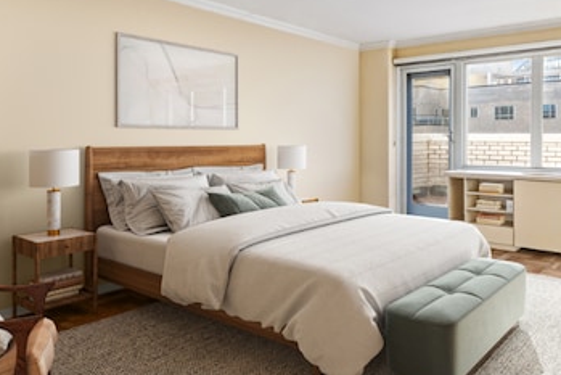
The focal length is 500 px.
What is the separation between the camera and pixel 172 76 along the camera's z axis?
4.65m

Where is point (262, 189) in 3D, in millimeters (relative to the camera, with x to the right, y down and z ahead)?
(-138, 3, 4484)

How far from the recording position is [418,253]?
305cm

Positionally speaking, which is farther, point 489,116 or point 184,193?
point 489,116

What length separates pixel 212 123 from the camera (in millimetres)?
5006

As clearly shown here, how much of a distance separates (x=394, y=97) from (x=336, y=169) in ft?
4.19

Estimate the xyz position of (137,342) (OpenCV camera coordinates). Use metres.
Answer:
(-0.86, 0.94, 3.35)

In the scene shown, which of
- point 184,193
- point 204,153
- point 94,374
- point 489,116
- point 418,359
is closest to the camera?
point 418,359

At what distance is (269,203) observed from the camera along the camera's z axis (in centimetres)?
429

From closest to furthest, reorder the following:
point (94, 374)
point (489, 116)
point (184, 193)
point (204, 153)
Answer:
1. point (94, 374)
2. point (184, 193)
3. point (204, 153)
4. point (489, 116)

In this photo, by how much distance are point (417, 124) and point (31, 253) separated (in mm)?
4782

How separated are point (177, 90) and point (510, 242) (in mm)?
3829

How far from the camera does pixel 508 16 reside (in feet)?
16.3

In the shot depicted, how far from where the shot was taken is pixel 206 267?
316 cm

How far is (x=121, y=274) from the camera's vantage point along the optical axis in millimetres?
3934

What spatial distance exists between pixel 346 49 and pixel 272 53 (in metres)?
1.42

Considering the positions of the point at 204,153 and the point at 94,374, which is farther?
the point at 204,153

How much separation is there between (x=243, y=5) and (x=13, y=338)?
357 centimetres

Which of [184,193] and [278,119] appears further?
[278,119]

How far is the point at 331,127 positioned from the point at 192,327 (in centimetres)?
352

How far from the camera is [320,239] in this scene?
3.25m

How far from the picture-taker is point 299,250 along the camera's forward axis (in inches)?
118

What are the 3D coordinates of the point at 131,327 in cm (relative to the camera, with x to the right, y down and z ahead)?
(-97, 91, 361)
